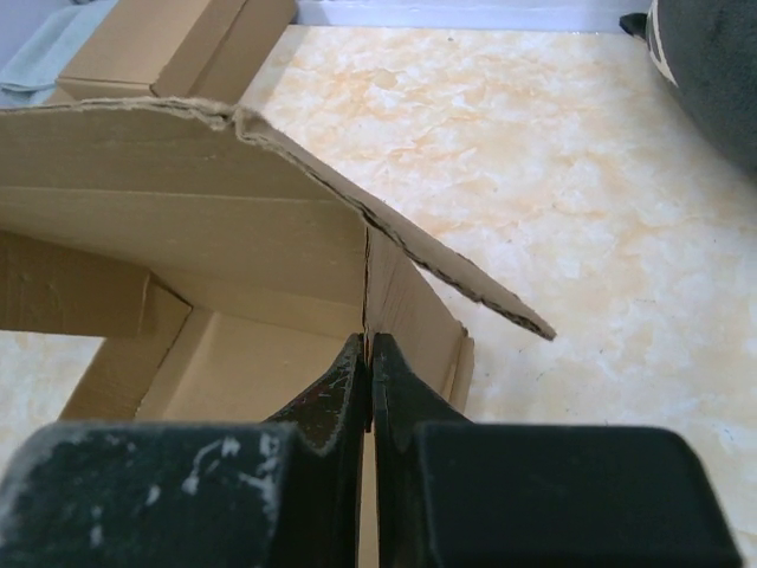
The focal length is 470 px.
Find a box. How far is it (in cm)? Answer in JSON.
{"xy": [167, 47], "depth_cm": 44.1}
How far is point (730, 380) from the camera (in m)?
0.286
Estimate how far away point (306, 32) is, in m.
0.550
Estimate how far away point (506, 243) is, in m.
0.365
